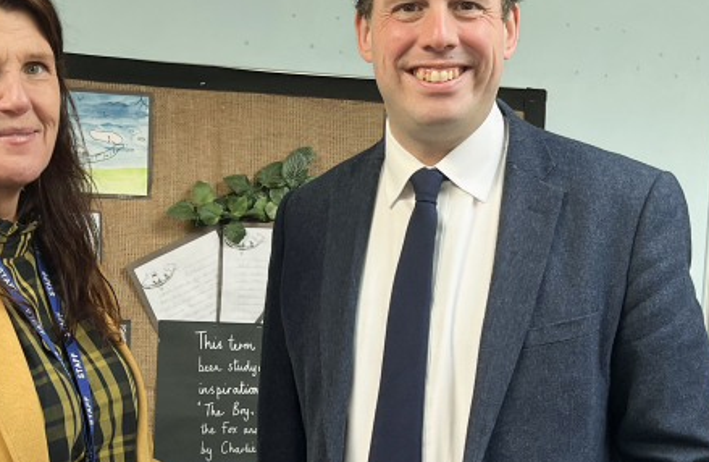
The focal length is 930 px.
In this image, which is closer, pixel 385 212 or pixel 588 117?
pixel 385 212

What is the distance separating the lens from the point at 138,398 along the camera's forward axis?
131 centimetres

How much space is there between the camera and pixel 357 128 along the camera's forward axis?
8.07ft

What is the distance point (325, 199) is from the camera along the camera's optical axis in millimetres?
1486

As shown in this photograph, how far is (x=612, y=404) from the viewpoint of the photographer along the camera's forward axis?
1.27m

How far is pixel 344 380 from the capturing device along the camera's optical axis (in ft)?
4.22

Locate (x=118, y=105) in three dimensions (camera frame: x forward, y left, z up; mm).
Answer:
(2260, 578, 307)

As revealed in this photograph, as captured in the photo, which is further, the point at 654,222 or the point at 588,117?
the point at 588,117

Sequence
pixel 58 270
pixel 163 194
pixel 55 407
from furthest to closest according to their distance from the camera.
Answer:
pixel 163 194 > pixel 58 270 > pixel 55 407

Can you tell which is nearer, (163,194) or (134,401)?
(134,401)

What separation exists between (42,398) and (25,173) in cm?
29

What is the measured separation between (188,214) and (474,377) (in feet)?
4.04

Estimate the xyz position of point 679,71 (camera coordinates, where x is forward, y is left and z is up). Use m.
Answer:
(2.75, -0.90, 0.44)

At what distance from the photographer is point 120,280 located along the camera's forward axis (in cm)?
227

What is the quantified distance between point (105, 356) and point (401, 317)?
0.42m

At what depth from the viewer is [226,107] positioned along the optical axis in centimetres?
235

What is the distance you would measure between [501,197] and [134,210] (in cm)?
123

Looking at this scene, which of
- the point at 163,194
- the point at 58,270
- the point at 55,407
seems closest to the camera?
the point at 55,407

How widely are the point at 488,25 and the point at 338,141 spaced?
46.3 inches

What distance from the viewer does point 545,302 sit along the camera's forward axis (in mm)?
1218

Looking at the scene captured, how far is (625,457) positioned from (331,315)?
44cm

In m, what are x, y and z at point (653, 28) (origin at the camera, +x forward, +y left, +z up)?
(2.73, -0.82, 0.56)

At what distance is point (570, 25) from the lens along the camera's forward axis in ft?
8.72
